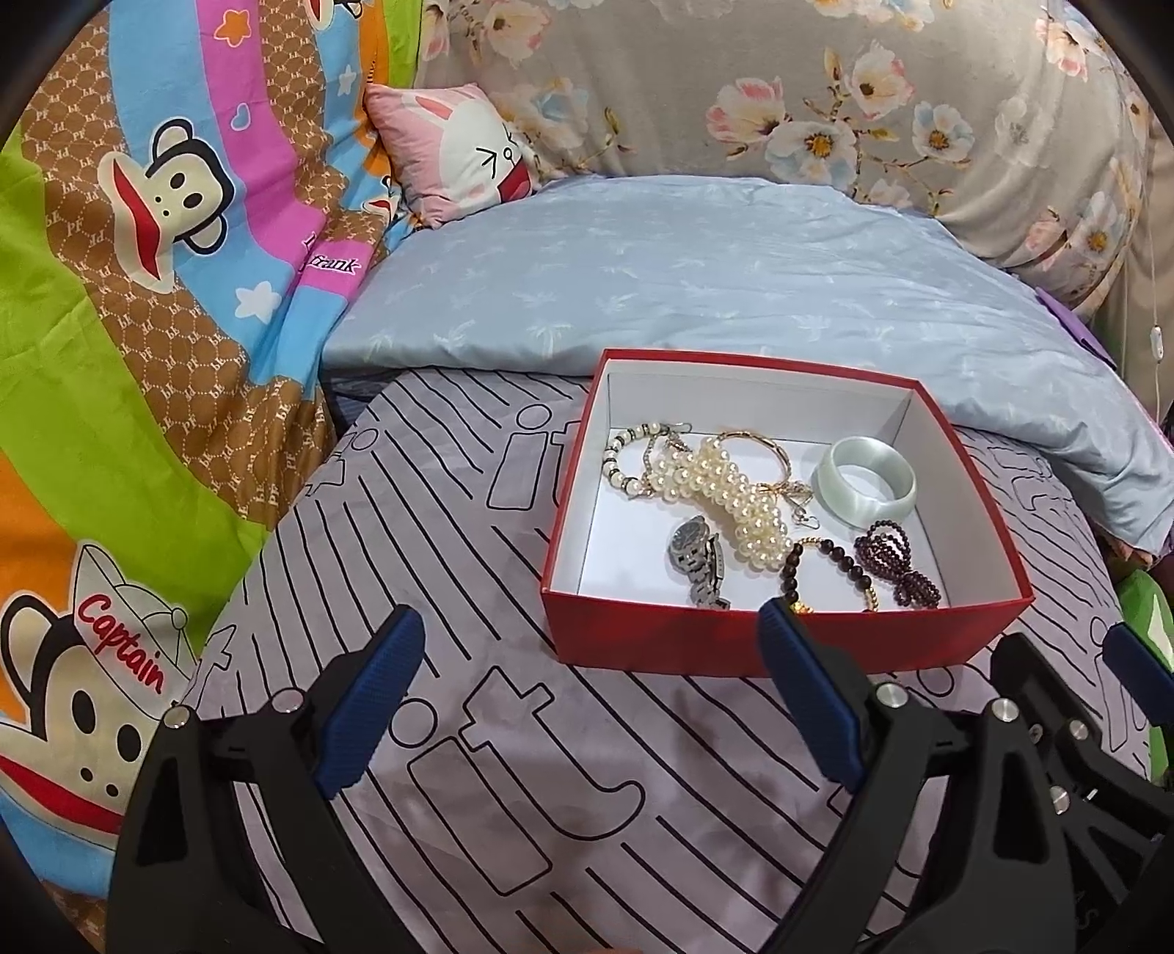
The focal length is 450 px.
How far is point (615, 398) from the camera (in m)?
0.310
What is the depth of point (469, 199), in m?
0.748
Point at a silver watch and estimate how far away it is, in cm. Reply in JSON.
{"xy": [698, 562], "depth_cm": 22.9}
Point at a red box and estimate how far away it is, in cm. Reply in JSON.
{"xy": [704, 643], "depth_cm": 16.6}
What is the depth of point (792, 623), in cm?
8.9
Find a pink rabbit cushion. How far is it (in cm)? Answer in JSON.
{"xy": [463, 151], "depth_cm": 69.1}
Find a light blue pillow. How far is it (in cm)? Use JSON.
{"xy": [698, 279], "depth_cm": 44.9}
